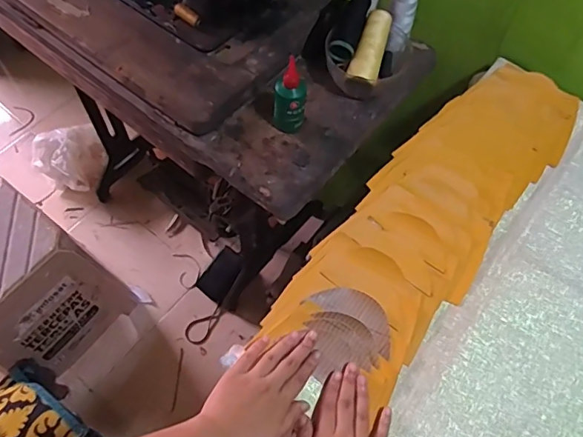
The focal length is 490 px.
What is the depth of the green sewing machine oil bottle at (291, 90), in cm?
65.5
